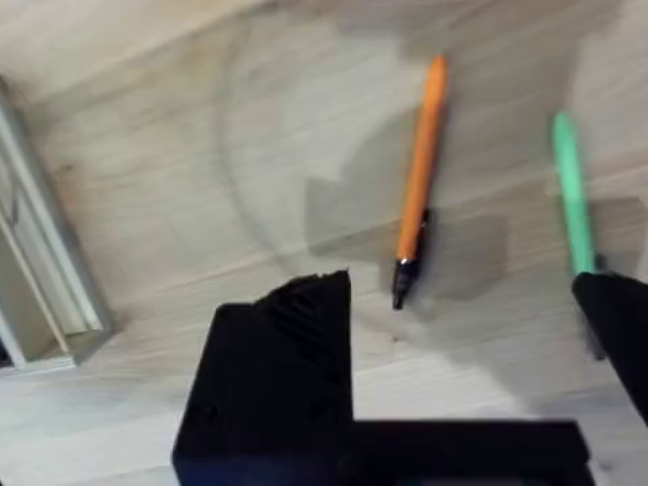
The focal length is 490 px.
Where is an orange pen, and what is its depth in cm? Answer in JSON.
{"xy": [415, 213], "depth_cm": 27.5}
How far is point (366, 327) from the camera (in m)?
0.312
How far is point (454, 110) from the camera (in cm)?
26.1
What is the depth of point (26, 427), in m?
0.393
